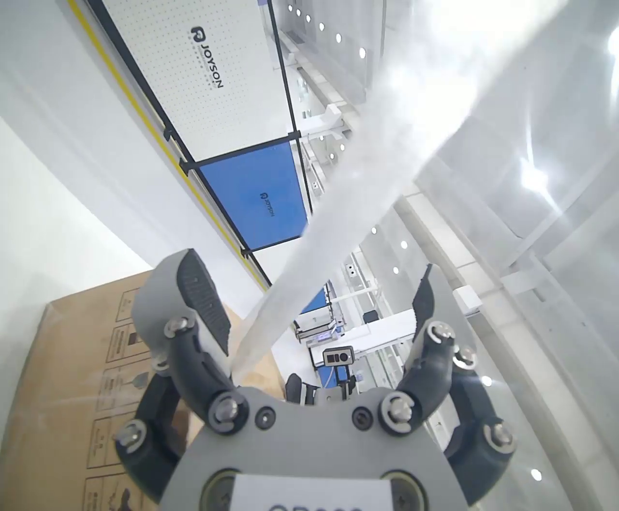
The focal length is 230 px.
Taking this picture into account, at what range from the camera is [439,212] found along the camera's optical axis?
233.98 inches

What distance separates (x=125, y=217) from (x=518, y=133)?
5.68 meters

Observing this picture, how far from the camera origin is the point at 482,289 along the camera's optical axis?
16.297 ft

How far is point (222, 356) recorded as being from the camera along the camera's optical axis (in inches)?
3.46

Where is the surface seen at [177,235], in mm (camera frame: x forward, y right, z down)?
(1722, -1037, -155)

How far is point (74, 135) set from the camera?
101.4 cm

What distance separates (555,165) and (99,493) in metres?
5.42

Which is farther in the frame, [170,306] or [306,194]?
[306,194]

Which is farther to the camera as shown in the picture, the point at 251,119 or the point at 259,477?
the point at 251,119

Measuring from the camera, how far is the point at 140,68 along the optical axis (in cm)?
151.3

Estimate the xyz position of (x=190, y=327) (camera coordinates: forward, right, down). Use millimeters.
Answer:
(81, -44, 26)

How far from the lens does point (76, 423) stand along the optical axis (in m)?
0.16

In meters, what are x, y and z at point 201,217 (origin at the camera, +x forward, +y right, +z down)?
(2.216, -1.097, -0.377)

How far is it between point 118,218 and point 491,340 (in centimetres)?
647.7

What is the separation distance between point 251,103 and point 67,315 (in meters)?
2.15

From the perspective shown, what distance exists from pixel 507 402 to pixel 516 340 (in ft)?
4.67

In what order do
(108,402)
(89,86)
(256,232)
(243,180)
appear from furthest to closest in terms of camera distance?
(256,232) > (243,180) > (89,86) > (108,402)

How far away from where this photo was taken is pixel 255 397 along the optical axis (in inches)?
2.58

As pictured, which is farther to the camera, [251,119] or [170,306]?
[251,119]

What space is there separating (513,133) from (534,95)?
675 millimetres

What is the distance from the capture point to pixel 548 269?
12.976 ft

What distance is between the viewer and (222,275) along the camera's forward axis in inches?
91.84

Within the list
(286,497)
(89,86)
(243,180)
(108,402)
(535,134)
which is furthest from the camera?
(535,134)
